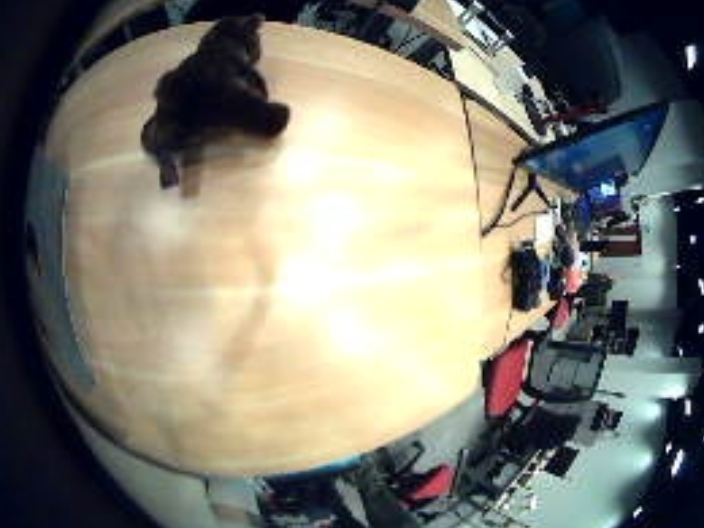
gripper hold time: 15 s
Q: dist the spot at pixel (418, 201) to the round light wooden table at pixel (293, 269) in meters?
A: About 0.212 m
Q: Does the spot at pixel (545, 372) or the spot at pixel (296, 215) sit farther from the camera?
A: The spot at pixel (545, 372)
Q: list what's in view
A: wooden tabletop, dark brown plush-like object, monitor, chairs, cables
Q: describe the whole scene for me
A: A wide fisheye view shows a light wooden tabletop with a dark brown, plush-looking object near the top left. On the right there's a monitor on a stand and some cluttered desk gear. Office chairs, some with red parts, and bright ceiling lights are visible in the room beyond.
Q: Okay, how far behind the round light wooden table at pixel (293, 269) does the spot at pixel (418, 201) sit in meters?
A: About 0.056 m
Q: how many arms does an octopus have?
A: eight
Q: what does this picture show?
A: A fisheye shot of a light wood table in an office or lab-like room, with a dark fuzzy object lying on it.
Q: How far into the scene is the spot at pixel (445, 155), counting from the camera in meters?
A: About 0.321 m
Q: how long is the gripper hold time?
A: The gripper hold time is 15 s.
